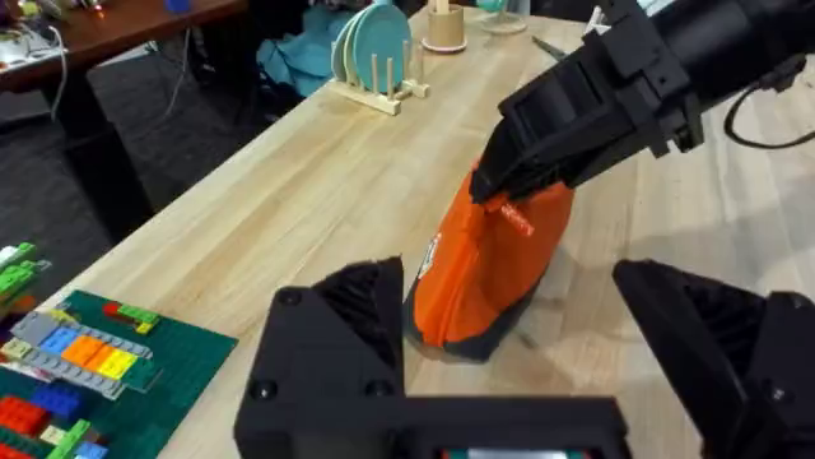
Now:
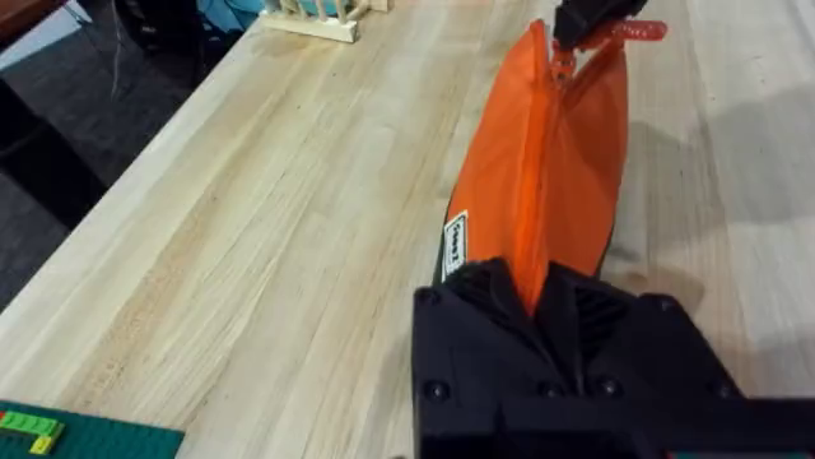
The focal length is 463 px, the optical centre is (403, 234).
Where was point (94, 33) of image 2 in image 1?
[160, 61]
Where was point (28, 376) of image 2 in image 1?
[132, 289]
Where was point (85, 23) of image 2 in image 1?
[152, 51]
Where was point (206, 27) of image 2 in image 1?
[262, 76]
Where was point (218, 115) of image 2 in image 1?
[286, 146]
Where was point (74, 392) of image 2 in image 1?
[164, 304]
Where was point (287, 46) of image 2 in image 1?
[344, 108]
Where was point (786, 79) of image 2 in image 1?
[692, 199]
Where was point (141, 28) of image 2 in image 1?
[202, 65]
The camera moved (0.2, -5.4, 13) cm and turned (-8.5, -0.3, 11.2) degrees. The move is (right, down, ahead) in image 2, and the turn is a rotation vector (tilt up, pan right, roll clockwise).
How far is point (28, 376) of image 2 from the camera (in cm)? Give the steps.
Same point in image 1: (132, 289)
Lens distortion: small
Corrected for the turn = (132, 289) rotated by (8.5, 0.3, -11.2) degrees = (148, 271)
Parallax in x = 148 − 28 = 120 px
Pixels from centre = 148 − 403 = -255 px
Depth = (focal length × move right − pixels from centre × move ahead) ÷ parallax = (463 × 0.2 − (-255) × 13) ÷ 120 = (92.6 − (-3315)) ÷ 120 = 3407.6 ÷ 120 = 28.4 cm
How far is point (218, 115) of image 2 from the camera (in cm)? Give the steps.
Same point in image 1: (286, 146)
Lens distortion: small
Corrected for the turn = (286, 146) rotated by (8.5, 0.3, -11.2) degrees = (262, 98)
Parallax in x = 262 − 218 = 44 px
Pixels from centre = 262 − 403 = -141 px
Depth = (focal length × move right − pixels from centre × move ahead) ÷ parallax = (463 × 0.2 − (-141) × 13) ÷ 44 = (92.6 − (-1833)) ÷ 44 = 1925.6 ÷ 44 = 43.8 cm
